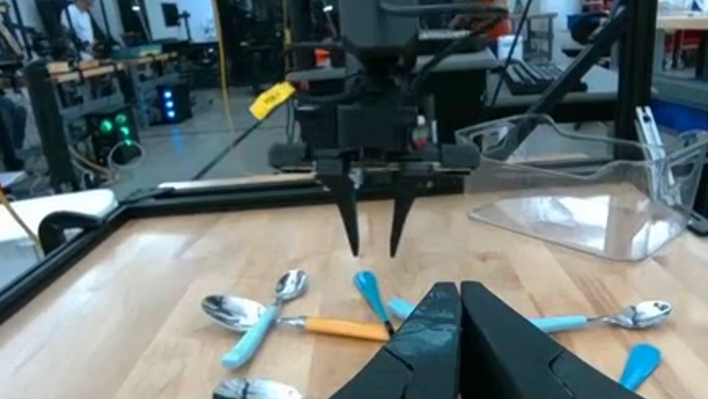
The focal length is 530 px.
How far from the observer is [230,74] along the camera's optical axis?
4.44m

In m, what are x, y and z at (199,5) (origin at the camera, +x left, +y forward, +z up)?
(1.281, 4.622, 1.620)

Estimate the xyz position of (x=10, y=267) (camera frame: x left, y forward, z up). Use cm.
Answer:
(97.7, 159.3, -19.8)

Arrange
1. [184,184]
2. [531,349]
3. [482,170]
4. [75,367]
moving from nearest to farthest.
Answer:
[531,349]
[75,367]
[482,170]
[184,184]

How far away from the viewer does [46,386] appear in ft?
1.37

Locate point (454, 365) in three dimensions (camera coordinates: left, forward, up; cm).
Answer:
(-1.4, 7.0, -2.3)

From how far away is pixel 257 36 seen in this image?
14.067 ft

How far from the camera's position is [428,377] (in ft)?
0.21

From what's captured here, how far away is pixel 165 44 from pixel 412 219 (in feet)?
14.99

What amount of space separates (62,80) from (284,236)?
11.848 ft

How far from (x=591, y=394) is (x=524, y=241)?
0.54 meters

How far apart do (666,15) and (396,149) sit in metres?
2.65

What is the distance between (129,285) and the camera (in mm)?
570

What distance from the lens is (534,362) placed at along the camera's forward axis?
0.07m

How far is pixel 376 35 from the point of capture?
0.39 m

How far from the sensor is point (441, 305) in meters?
0.09

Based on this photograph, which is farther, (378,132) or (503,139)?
(503,139)

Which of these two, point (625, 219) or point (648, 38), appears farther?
point (648, 38)

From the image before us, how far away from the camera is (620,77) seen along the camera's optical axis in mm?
724

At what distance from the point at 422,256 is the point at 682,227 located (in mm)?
294

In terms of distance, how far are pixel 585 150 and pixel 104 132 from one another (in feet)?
12.38

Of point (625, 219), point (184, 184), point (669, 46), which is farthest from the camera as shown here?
point (669, 46)

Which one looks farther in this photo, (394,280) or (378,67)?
(394,280)
